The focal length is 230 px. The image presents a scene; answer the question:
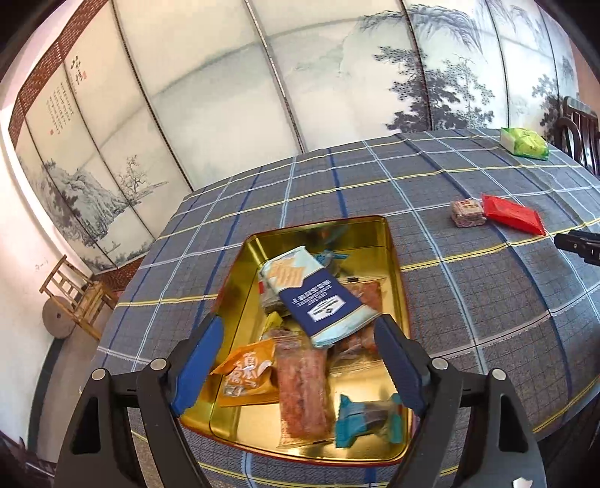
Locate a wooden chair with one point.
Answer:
(75, 296)

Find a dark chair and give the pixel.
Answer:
(579, 128)

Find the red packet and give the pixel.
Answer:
(512, 213)

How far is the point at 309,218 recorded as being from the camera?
0.371 metres

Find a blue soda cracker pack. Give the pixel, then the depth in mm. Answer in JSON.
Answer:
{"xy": [318, 296], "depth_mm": 200}

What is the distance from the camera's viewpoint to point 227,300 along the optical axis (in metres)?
0.238

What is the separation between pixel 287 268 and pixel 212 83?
76.6 centimetres

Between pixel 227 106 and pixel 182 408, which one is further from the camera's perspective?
pixel 227 106

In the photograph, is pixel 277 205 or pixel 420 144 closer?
pixel 277 205

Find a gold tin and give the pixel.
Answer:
(389, 249)

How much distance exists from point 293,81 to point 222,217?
0.526 metres

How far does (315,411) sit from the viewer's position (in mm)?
143

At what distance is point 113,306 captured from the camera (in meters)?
1.471

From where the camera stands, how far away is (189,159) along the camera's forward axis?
799mm

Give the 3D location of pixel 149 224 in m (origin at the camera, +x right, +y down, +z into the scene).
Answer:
(-0.837, -0.175, 1.098)

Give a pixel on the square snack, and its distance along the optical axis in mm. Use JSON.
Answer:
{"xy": [466, 213], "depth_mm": 239}

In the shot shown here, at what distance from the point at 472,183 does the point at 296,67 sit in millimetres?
632

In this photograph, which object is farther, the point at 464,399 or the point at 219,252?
the point at 219,252

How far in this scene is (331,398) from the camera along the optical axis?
0.167 metres

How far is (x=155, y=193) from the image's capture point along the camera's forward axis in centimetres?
93.8

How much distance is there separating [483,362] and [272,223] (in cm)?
36.5

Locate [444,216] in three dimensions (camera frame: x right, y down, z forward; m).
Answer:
(0.208, -0.055, 0.279)

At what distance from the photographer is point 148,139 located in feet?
2.402
